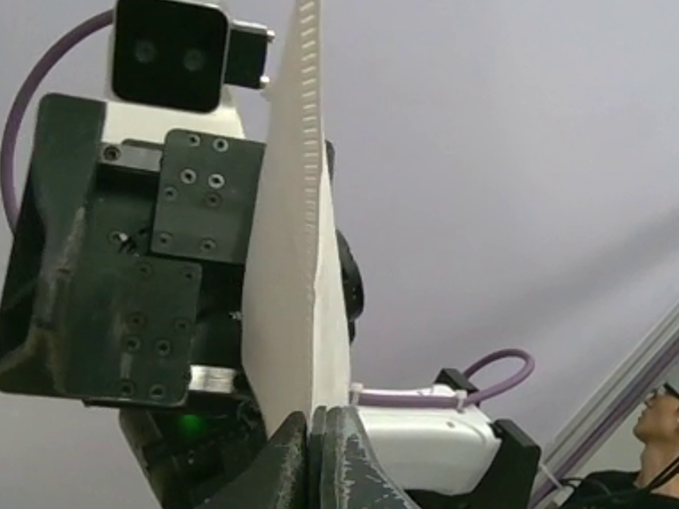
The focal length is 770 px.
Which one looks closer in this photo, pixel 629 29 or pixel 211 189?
pixel 211 189

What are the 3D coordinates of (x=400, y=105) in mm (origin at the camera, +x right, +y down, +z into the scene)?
(61, -148, 774)

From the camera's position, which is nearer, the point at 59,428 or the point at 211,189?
the point at 211,189

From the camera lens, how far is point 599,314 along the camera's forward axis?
0.83m

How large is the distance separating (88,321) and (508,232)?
618mm

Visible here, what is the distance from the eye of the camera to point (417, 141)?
2.562ft

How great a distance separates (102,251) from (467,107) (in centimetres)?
58.7

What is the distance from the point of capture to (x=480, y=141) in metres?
0.79

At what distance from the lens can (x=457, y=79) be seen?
77.8cm

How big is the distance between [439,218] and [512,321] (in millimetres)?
139

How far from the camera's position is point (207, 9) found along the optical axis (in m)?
0.29

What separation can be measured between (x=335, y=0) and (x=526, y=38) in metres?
0.20

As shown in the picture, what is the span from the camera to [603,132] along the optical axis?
803 millimetres

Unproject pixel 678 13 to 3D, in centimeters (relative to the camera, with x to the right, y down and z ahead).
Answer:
(35.4, -25.2, 79.8)

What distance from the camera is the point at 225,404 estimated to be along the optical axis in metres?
0.26

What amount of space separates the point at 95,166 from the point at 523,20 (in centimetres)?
62.5

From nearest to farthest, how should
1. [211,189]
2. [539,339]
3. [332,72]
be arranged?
[211,189] < [332,72] < [539,339]

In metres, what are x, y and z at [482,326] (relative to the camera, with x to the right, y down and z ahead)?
(0.152, 0.077, 0.811)

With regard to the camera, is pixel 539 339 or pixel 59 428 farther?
pixel 539 339

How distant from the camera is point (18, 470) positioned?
769 millimetres

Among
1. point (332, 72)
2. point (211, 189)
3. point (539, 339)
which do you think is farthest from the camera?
point (539, 339)

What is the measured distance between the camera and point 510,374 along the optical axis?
0.83m

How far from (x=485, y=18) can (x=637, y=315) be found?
1.181 ft
